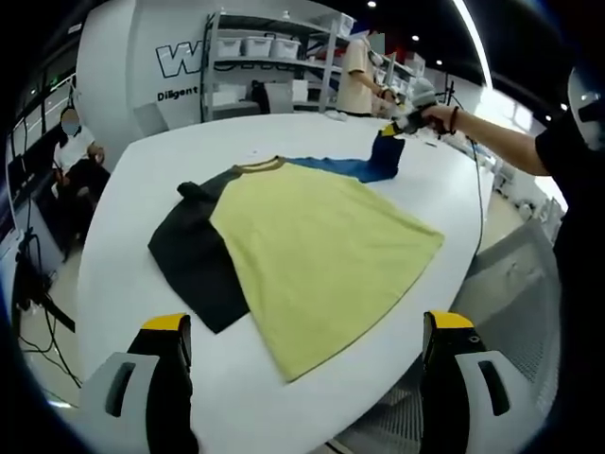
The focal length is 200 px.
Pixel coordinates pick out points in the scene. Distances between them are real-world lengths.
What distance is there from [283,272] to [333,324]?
0.090m

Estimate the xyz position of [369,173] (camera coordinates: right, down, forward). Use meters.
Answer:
(0.168, -0.144, 0.511)

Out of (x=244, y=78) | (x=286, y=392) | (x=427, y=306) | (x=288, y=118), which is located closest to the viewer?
(x=286, y=392)

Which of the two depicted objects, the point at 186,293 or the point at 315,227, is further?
the point at 315,227

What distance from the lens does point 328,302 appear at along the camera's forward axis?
22.5cm

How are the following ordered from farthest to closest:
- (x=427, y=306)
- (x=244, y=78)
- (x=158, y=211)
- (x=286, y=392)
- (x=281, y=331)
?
(x=244, y=78) > (x=158, y=211) > (x=427, y=306) > (x=281, y=331) > (x=286, y=392)

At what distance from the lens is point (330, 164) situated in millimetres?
525

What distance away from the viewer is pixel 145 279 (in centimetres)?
20.3

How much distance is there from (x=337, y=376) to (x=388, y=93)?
161.4 cm

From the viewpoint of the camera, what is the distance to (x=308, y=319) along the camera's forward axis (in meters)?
0.206

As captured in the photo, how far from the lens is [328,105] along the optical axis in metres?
2.519

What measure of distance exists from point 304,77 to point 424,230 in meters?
3.260

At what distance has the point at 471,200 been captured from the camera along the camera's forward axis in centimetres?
53.9

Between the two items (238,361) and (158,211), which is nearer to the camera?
(238,361)

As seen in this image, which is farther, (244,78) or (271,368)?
(244,78)

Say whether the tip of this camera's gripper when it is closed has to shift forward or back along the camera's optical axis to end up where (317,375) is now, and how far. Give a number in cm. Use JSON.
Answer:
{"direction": "forward", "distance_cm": 3.5}

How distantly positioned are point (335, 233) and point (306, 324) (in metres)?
0.159

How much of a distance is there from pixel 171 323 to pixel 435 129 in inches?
21.81

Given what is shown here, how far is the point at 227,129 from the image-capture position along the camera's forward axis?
757 mm

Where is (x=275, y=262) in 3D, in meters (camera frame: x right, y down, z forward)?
(-0.041, 0.046, 0.258)

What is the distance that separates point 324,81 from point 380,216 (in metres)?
2.632

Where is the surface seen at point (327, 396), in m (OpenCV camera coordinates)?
(0.020, 0.164, 0.142)

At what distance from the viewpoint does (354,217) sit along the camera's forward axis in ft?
1.176

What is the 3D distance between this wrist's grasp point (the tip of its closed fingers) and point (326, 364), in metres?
0.102

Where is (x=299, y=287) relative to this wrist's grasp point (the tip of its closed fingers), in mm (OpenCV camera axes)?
(-7, 22, 112)

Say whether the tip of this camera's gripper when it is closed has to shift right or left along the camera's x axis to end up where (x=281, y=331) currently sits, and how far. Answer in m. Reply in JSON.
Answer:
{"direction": "left", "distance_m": 0.025}

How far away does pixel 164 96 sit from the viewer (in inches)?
61.17
